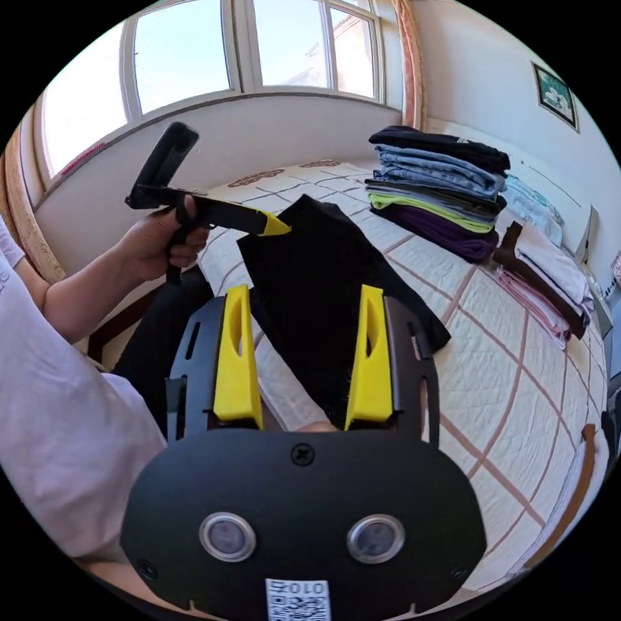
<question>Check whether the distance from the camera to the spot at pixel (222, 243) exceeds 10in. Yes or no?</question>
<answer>yes</answer>
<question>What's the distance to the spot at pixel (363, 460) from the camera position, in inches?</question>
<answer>roughly 1.7in</answer>
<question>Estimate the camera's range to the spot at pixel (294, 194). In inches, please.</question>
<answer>roughly 25.0in</answer>
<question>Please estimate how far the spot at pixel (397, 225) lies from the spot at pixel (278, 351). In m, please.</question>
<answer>roughly 0.448m</answer>
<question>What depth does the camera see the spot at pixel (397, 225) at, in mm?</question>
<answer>roughly 465mm</answer>
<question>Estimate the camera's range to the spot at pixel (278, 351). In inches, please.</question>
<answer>roughly 10.7in</answer>
